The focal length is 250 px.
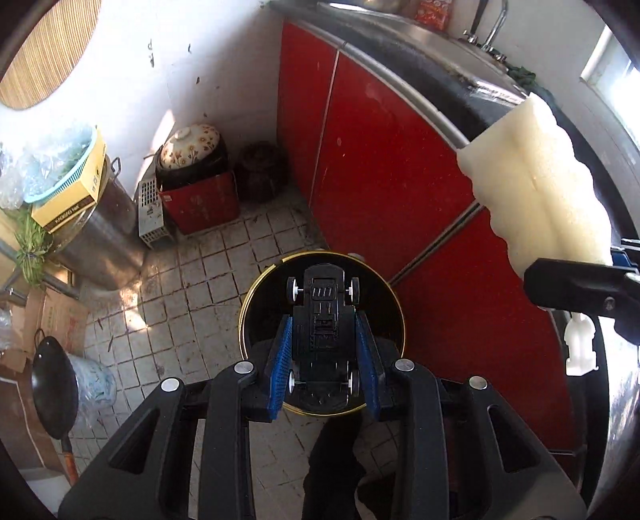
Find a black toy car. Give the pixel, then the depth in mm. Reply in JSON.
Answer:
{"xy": [322, 328], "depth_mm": 118}

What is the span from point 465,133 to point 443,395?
23.2cm

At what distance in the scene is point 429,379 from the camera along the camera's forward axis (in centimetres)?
6.9

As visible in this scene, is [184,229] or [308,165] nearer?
[308,165]

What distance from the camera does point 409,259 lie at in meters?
0.419

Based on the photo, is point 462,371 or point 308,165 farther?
point 308,165

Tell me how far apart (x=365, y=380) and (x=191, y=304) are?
873 millimetres

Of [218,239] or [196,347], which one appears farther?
[218,239]

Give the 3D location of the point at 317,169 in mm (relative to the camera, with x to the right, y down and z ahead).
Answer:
(-10, -260, 680)

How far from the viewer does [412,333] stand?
484 mm

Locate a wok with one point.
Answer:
[54, 392]

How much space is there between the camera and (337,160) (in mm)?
547

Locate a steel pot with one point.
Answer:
(100, 240)

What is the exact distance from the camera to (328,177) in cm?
62.7

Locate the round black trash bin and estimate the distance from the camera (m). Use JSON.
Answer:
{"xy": [256, 316], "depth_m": 0.370}

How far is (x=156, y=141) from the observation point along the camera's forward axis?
707mm

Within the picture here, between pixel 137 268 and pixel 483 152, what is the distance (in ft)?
3.543

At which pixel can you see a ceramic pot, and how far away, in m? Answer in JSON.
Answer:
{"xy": [189, 148], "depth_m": 0.647}

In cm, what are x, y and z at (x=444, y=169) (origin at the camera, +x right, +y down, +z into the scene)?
(15.9, -11.6, 27.3)

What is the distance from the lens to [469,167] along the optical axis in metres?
0.077

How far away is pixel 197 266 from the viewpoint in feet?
2.821
